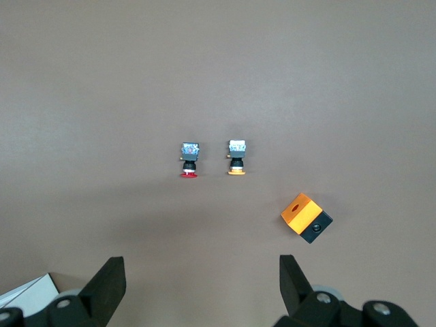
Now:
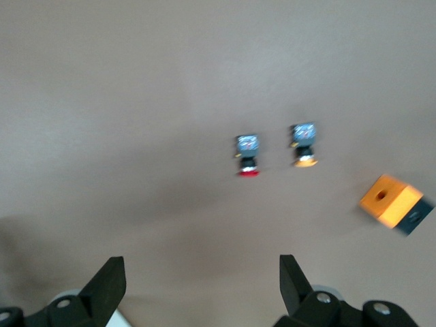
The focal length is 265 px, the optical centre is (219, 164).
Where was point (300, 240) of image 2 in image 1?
[228, 241]
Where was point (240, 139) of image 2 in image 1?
[184, 145]
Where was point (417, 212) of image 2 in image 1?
[319, 222]
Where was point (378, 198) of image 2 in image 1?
[292, 210]
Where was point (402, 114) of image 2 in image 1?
[319, 143]
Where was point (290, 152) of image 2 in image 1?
[226, 163]
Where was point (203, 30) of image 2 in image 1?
[166, 55]
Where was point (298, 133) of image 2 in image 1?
[231, 146]
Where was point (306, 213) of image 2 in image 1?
[235, 218]
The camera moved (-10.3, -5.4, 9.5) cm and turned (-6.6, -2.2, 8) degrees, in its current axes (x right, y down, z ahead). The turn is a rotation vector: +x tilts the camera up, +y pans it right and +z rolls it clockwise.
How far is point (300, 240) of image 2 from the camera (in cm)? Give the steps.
In image 1: (228, 241)
Lens distortion: small
With the camera's turn undone = (228, 241) rotated by (6.6, 2.2, -8) degrees = (246, 206)
Disparity in x = 246 - 300 = -54 px
Pixels from centre = 246 - 219 = 27 px
Depth = (focal length · move right - pixels from centre · move ahead) / disparity = (265 · (-10.3) - 27 · 9.5) / (-54) = (-2729.5 - 256.5) / (-54) = -2986 / (-54) = 55.3 cm
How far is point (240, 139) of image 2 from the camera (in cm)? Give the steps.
In image 1: (184, 145)
Lens distortion: small
With the camera's turn undone = (184, 145) rotated by (6.6, 2.2, -8) degrees = (189, 119)
Disparity in x = 189 - 240 = -51 px
Pixels from centre = 189 - 219 = -30 px
Depth = (focal length · move right - pixels from centre · move ahead) / disparity = (265 · (-10.3) - (-30) · 9.5) / (-51) = (-2729.5 - (-285)) / (-51) = -2444.5 / (-51) = 47.9 cm
